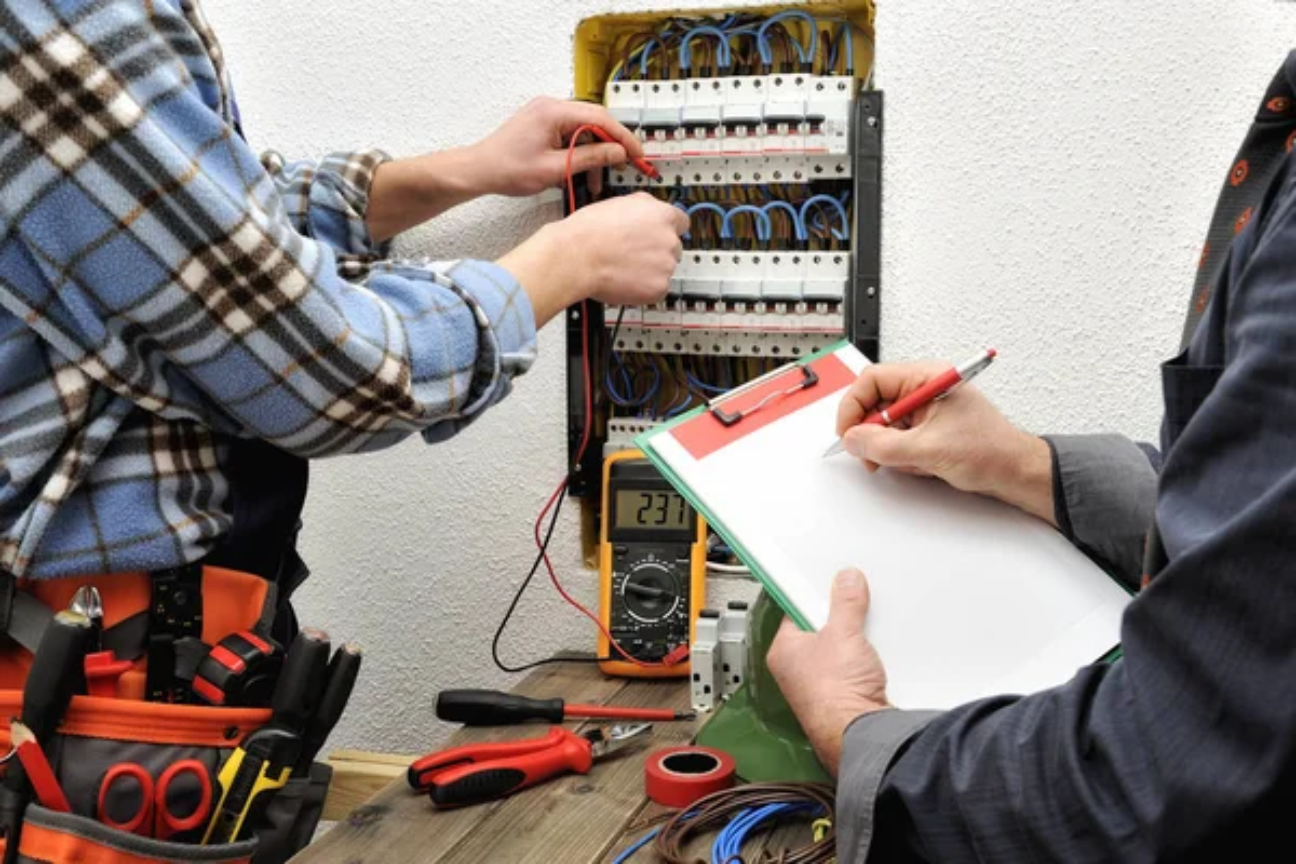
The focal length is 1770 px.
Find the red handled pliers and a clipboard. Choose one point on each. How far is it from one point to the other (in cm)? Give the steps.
Red handled pliers: at (515, 763), depth ≈ 114.3 cm
Clipboard: at (895, 532), depth ≈ 114.1 cm
Offset in the image plane ≈ 28.6 cm
Depth offset = 114.3 - 114.1 = 0.2 cm
Straight-line distance = √(offset in the image plane² + depth offset²) = √(28.6² + 0.2²) = 28.6 cm
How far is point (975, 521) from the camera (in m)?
1.16
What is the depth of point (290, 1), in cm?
152.4
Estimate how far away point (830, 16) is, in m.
1.42
